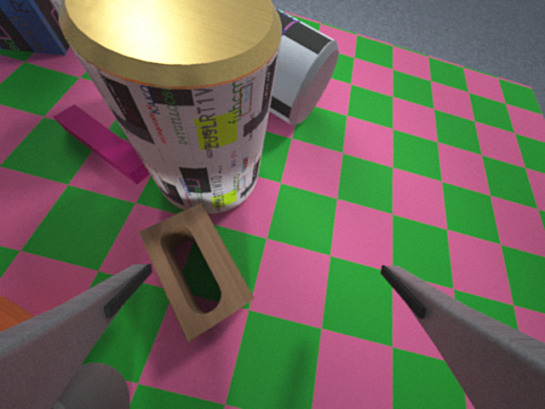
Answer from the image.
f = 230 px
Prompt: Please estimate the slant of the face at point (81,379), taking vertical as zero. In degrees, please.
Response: 1

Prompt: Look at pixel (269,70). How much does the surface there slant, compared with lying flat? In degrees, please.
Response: 89

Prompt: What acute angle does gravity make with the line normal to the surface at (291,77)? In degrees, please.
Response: 55

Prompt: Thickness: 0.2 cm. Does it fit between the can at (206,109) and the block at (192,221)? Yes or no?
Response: yes

